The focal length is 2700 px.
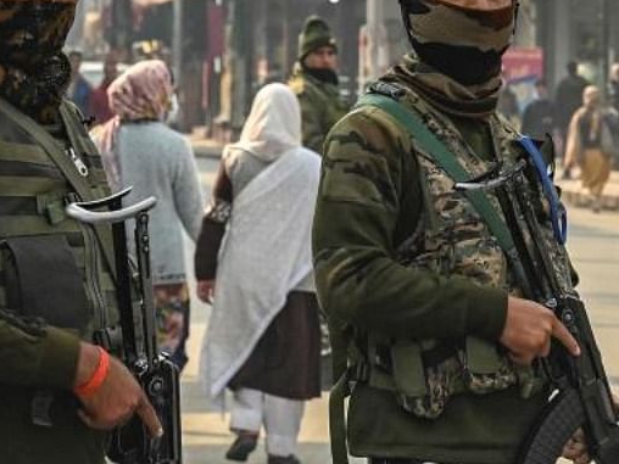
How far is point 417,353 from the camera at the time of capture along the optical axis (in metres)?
4.79

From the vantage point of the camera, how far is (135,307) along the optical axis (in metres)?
4.25

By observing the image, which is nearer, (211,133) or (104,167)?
(104,167)

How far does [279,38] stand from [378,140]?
63.5 m

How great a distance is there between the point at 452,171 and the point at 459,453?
1.65ft

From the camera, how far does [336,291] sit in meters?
4.80

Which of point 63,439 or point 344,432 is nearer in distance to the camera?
point 63,439

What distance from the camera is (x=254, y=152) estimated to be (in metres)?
10.7

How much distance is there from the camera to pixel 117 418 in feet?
13.4

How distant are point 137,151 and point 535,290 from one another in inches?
253

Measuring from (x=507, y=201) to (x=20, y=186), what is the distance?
109 centimetres

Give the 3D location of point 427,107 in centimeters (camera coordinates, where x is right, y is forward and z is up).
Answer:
(21, 493, 23)

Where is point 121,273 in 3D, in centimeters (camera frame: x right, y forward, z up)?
(-30, 425, -7)

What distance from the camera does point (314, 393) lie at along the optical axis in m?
10.6

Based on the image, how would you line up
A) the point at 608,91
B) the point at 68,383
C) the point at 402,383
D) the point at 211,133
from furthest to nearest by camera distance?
the point at 211,133 → the point at 608,91 → the point at 402,383 → the point at 68,383

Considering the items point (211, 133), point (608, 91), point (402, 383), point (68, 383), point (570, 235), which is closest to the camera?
point (68, 383)

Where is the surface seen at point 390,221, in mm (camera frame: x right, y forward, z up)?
(144, 4798, 20)

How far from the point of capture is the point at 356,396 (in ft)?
16.2

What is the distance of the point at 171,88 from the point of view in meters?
11.7

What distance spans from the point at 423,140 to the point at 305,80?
8128 millimetres

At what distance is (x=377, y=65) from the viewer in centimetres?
4431

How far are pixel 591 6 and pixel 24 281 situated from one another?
1737 inches
